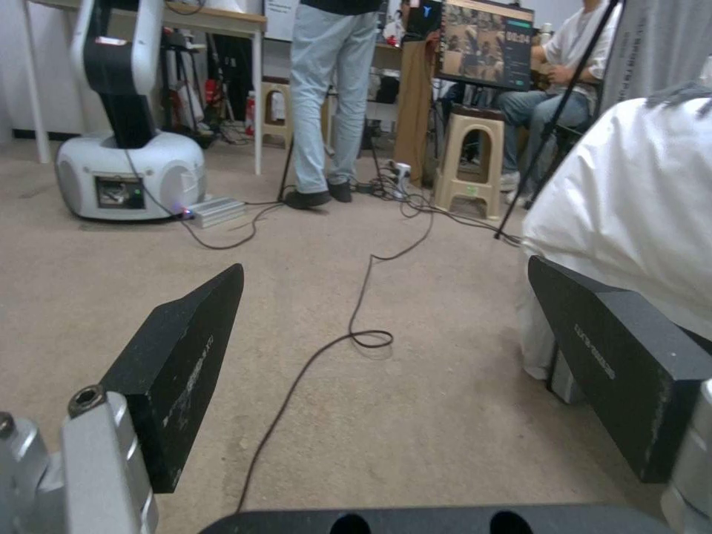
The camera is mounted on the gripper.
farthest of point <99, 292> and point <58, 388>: point <99, 292>
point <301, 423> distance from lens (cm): 69.6
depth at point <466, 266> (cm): 146.0
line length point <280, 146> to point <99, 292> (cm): 236.1
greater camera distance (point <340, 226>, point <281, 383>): point <340, 226>
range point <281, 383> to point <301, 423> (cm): 10.5
